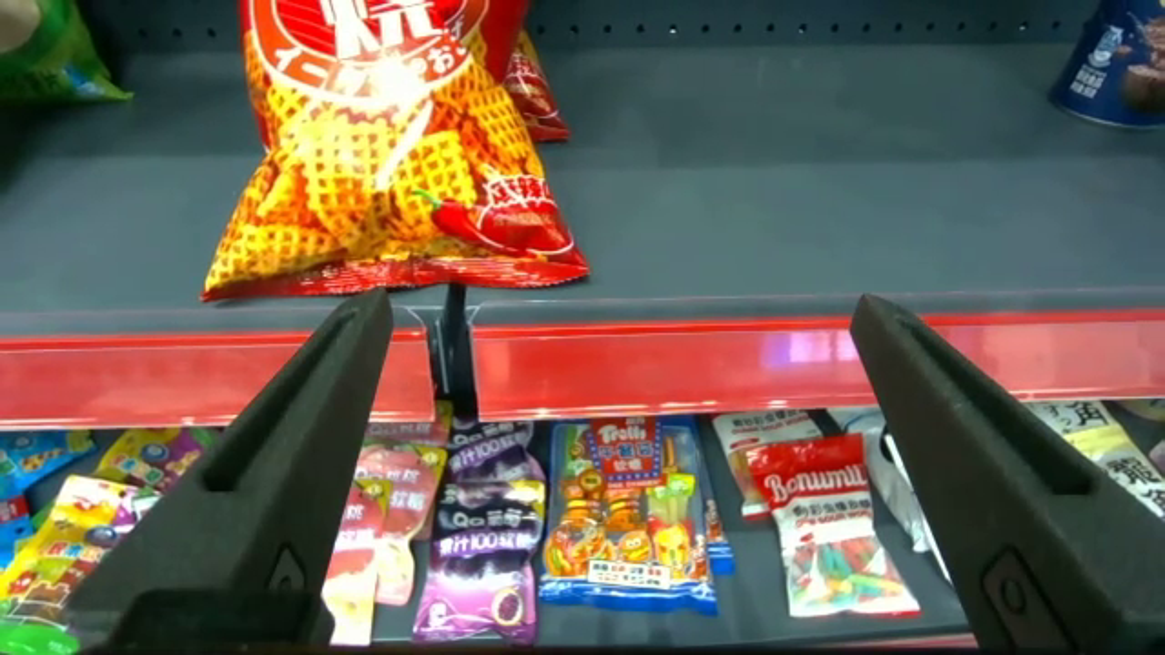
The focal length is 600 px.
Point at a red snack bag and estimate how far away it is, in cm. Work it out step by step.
Pixel: (843, 579)
Opposite edges: (807, 443), (854, 611)
Apparent size = √((854 − 807)² + (611 − 443)²) = 174 px
True size ≈ 13.9 cm
Distance from the camera = focal length × true size ÷ apparent size = 600 × 13.9 ÷ 174 = 47.9 cm
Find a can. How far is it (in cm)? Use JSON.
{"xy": [1111, 84], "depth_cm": 31.6}
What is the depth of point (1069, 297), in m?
0.222
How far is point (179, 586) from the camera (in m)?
0.064
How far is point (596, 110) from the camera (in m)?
0.331
